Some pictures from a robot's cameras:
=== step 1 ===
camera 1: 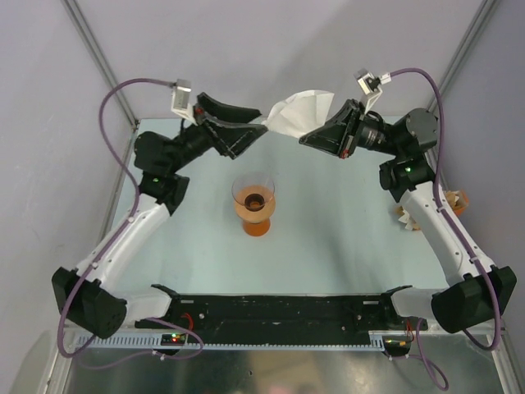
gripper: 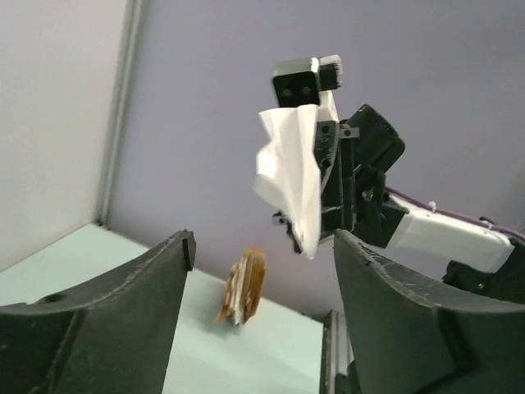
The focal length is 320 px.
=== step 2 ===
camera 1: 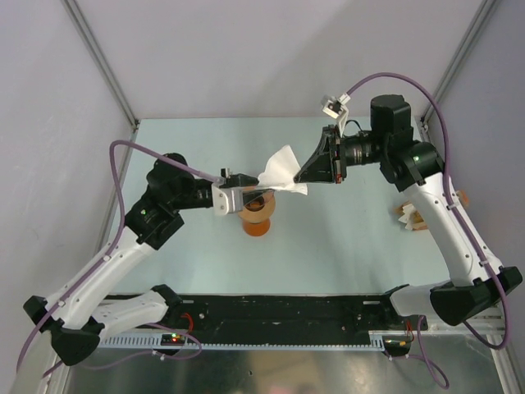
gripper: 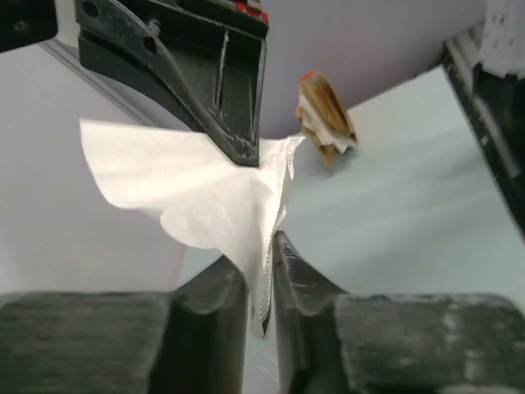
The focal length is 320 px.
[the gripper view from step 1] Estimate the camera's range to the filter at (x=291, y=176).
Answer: around 16.7 centimeters
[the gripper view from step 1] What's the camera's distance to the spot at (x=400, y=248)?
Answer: around 81.3 centimeters
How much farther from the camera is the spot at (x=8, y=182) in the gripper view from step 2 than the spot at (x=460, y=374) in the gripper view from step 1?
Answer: 53.3 centimeters
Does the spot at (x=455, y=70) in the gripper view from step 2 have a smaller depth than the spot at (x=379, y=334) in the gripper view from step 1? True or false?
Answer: false
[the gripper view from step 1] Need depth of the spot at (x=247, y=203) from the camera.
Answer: around 85.8 centimeters
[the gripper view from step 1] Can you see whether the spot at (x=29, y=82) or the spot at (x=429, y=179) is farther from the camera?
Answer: the spot at (x=429, y=179)
